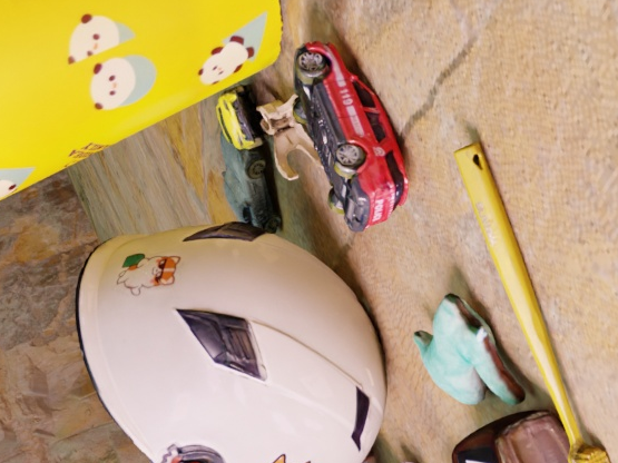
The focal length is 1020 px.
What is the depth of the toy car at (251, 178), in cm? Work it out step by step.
Edge pixels: (263, 142), (277, 232)
Actual size ≈ 8.1 cm
Size in the image = √((277 − 263)² + (232 − 142)²) = 91 px
Distance = focal length × actual size ÷ size in the image = 1020 × 8.1 ÷ 91 = 90.8 cm
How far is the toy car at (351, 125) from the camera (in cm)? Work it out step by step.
Edge pixels: (317, 41), (380, 222)
Actual size ≈ 11.5 cm
Size in the image = √((380 − 317)² + (222 − 41)²) = 192 px
Distance = focal length × actual size ÷ size in the image = 1020 × 11.5 ÷ 192 = 61.1 cm
